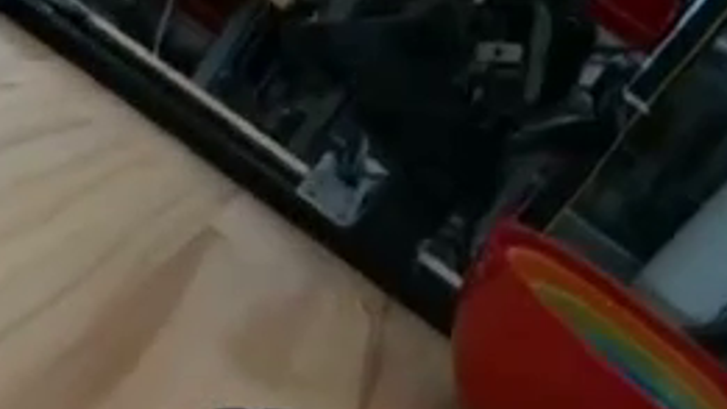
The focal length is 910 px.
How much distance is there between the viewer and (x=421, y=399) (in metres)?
0.594

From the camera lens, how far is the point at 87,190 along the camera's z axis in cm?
53.6

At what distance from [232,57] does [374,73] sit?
2.929 m

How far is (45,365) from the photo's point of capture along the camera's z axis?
0.359 metres

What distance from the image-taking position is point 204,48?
3.495 metres

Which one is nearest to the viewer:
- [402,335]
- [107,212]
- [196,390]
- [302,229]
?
[196,390]

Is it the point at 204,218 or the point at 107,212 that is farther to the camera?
the point at 204,218

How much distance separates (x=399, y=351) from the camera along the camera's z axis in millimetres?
644

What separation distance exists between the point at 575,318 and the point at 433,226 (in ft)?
0.420

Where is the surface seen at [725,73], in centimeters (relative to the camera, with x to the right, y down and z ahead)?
(186.7, -66.7, 529.9)

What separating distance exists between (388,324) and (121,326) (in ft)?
0.928

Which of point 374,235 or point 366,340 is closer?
point 366,340

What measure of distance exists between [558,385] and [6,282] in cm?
29.4

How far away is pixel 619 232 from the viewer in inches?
213.72

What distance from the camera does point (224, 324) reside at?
502 millimetres

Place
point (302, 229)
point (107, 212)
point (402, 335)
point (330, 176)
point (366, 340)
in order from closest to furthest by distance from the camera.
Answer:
point (107, 212) → point (366, 340) → point (402, 335) → point (302, 229) → point (330, 176)

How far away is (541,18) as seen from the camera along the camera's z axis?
577 millimetres

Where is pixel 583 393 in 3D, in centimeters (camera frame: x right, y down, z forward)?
(11.3, 10.1, 49.5)

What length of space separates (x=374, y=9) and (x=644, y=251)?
509.7 cm

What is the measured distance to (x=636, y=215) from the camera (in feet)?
17.781

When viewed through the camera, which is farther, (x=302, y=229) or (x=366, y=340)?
(x=302, y=229)

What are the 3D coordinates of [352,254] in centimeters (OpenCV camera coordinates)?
(-1.1, 4.1, 73.6)

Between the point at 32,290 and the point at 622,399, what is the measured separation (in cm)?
30.2
